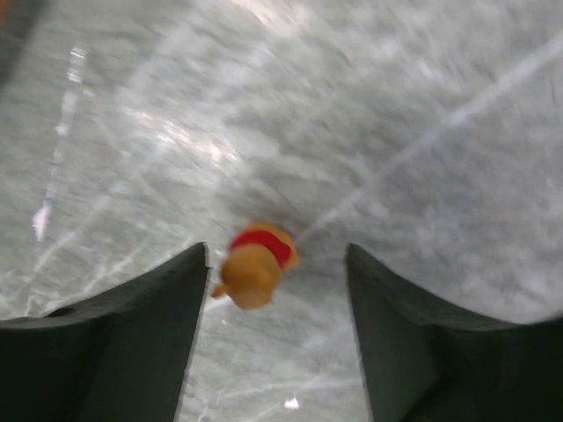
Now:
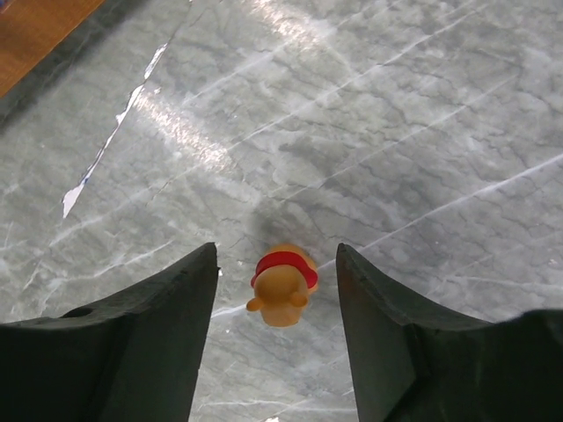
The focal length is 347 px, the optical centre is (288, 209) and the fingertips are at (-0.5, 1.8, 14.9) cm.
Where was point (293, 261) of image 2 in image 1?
[260, 239]
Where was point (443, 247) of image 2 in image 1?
[423, 191]
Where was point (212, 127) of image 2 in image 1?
[151, 117]
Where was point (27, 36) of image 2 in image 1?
out of view
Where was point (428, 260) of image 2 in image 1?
[410, 209]
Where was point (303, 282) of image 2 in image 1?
[270, 258]
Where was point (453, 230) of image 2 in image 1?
[429, 171]
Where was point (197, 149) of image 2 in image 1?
[144, 144]
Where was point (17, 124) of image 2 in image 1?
out of view
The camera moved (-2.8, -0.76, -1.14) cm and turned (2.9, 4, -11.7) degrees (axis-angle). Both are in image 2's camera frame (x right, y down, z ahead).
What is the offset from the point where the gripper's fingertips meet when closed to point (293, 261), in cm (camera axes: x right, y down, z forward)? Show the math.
Match in image 1: (260, 239)
Lens distortion: small
Corrected for the turn = (260, 239) rotated by (-2.9, -4, 11.7) degrees = (228, 248)
Parallax in x = 228 - 293 = -65 px
Pixels from centre = 228 - 288 = -60 px
Depth = (focal length * move right - pixels from centre * move ahead) / parallax = (347 * (-2.8) - (-60) * (-1.14)) / (-65) = (-971.6 - 68.4) / (-65) = -1040 / (-65) = 16.0 cm
Right of the camera = (x - centre x) * depth / focal length = (293 - 288) * 16.0 / 347 = 0.2 cm
Down from the camera = (y - centre y) * depth / focal length = (261 - 209) * 16.0 / 347 = 2.4 cm
Offset = (right, down, depth) - fingertips = (0.2, 2.4, 16.0) - (-0.5, 1.8, 14.9) = (0.7, 0.6, 1.1) cm
Between the fingers? maybe
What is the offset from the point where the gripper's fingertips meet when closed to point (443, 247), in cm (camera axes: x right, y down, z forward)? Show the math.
Match in image 1: (423, 191)
Lens distortion: small
Corrected for the turn = (423, 191) rotated by (-2.9, -4, 11.7) degrees = (395, 233)
Parallax in x = 395 - 443 = -48 px
Pixels from centre = 395 - 288 = 107 px
Depth = (focal length * move right - pixels from centre * move ahead) / parallax = (347 * (-2.8) - 107 * (-1.14)) / (-48) = (-971.6 - (-121.98)) / (-48) = -849.62 / (-48) = 17.7 cm
Right of the camera = (x - centre x) * depth / focal length = (443 - 288) * 17.7 / 347 = 7.9 cm
Down from the camera = (y - centre y) * depth / focal length = (247 - 209) * 17.7 / 347 = 1.9 cm
Offset = (right, down, depth) - fingertips = (7.9, 1.9, 17.7) - (-0.5, 1.8, 14.9) = (8.4, 0.1, 2.8) cm
Between the fingers? no
